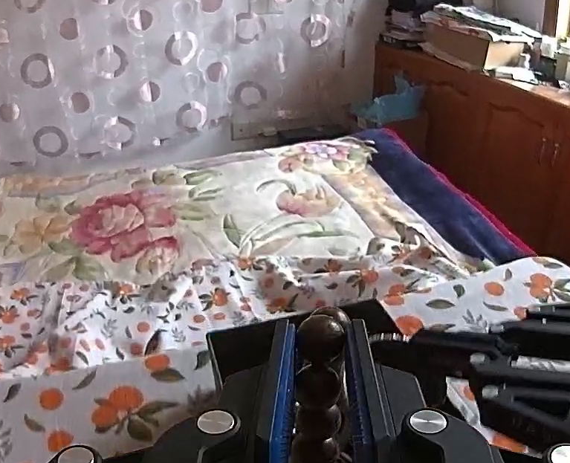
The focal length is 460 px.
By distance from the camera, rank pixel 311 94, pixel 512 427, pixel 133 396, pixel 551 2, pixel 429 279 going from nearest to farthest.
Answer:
pixel 512 427, pixel 133 396, pixel 429 279, pixel 551 2, pixel 311 94

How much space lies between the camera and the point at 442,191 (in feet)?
3.885

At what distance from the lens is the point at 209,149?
6.998 feet

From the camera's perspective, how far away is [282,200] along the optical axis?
1.156 meters

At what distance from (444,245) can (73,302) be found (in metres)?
0.791

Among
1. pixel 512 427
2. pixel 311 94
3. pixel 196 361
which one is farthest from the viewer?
pixel 311 94

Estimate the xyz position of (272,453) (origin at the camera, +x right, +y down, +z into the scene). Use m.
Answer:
(-0.003, 0.040, 0.075)

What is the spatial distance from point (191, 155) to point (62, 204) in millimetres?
1039

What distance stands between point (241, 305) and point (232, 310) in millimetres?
19

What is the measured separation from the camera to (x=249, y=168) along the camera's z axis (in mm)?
1299

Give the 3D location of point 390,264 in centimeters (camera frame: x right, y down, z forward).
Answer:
(20.0, 6.3, 85.1)

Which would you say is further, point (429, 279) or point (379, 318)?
point (429, 279)

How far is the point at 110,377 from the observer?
13.08 inches

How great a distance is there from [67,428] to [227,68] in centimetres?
190.2

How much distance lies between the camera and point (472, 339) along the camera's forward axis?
22.2cm

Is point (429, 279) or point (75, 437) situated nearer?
point (75, 437)

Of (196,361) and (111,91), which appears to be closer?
(196,361)

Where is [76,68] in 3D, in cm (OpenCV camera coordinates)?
(-90.0, -68.0, 171.6)

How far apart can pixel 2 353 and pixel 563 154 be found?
1.615 meters

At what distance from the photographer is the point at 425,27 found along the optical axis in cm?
187.6

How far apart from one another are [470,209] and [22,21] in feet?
5.964

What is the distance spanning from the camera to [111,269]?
913 mm

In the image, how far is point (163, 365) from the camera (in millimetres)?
347
